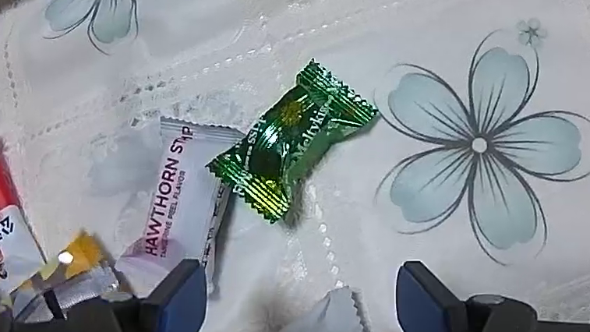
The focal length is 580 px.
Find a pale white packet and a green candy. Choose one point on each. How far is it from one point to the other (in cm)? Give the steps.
Pale white packet: at (186, 197), depth ≈ 20.7 cm
Green candy: at (320, 109), depth ≈ 21.0 cm
Gap in the image plane ≈ 5.8 cm
Depth gap = 21.0 - 20.7 = 0.3 cm
Distance = sqrt(gap in the image plane^2 + depth gap^2) = sqrt(5.8^2 + 0.3^2) = 5.8 cm
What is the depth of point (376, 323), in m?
0.19
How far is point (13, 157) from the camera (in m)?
0.25
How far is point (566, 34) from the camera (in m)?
0.21
